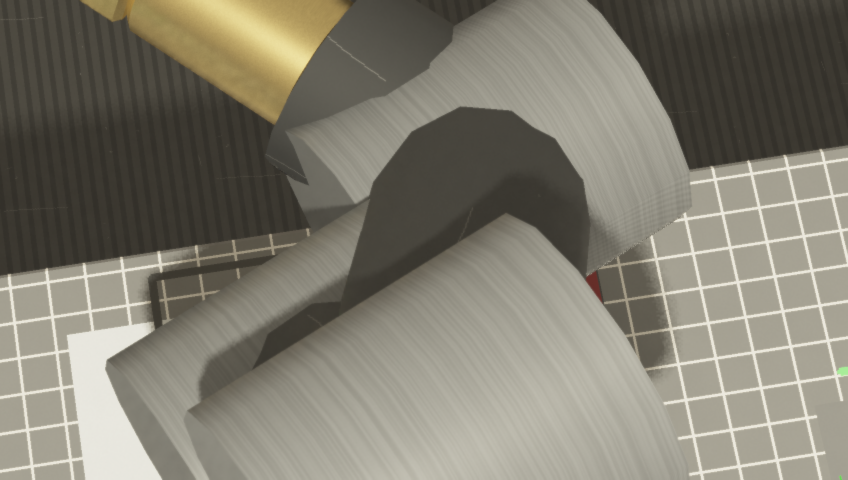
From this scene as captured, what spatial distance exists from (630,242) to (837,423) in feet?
0.57

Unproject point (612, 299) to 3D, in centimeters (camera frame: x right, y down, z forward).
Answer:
(7.8, 2.5, 121.9)

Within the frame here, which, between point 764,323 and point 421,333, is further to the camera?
point 764,323

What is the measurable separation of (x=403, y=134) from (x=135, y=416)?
136 mm

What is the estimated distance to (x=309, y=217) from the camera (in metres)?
1.11

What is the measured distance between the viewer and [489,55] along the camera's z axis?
3.448ft

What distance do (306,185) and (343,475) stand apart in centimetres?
27.0

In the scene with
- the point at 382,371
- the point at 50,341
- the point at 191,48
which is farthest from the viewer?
the point at 50,341

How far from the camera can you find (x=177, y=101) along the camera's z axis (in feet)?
7.51

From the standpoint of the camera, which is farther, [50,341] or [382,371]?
[50,341]

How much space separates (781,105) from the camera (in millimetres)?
2286

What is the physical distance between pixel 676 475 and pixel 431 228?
131 millimetres

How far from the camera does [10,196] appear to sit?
88.90 inches

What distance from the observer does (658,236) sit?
1.23m

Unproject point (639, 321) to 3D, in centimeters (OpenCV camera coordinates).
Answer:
(8.9, 3.4, 121.5)

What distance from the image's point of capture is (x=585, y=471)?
844 mm

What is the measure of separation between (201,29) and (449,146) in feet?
0.40

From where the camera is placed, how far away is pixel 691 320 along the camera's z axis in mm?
1215

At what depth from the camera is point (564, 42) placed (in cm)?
104.8

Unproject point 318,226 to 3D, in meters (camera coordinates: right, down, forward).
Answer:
(-0.040, -0.005, 1.106)

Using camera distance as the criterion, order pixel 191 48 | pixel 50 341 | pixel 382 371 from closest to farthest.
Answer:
pixel 382 371 → pixel 191 48 → pixel 50 341

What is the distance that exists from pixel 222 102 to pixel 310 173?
1231 millimetres

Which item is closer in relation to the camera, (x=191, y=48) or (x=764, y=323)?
(x=191, y=48)
